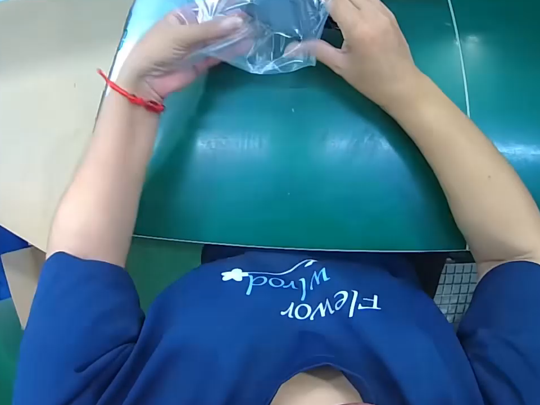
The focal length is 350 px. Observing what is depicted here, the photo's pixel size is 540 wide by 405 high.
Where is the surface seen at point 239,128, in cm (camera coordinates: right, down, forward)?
(-3.3, -8.1, 37.3)

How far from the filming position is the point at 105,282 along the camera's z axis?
0.270 m

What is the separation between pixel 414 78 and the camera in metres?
0.280

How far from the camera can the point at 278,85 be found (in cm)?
37.0

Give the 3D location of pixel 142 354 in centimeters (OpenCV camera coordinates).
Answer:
(-8.0, 10.4, 20.4)

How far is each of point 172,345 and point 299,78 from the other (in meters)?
0.296

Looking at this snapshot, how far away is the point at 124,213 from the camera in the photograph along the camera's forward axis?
0.319 meters

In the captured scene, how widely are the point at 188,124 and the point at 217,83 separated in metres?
0.058

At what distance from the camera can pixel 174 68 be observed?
0.977ft

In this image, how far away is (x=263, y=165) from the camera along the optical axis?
36.6cm

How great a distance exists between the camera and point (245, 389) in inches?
7.50

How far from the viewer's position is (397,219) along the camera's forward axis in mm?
352

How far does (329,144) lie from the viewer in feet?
1.173

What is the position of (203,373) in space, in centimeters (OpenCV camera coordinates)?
(-3.7, 11.0, 19.8)
